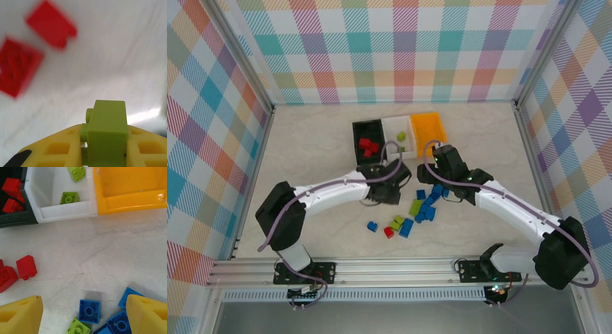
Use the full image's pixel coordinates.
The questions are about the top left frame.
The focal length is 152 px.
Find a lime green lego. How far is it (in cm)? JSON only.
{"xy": [106, 128], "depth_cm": 7.3}
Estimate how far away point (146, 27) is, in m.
0.16
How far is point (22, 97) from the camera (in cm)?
16.0
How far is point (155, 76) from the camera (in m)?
0.17
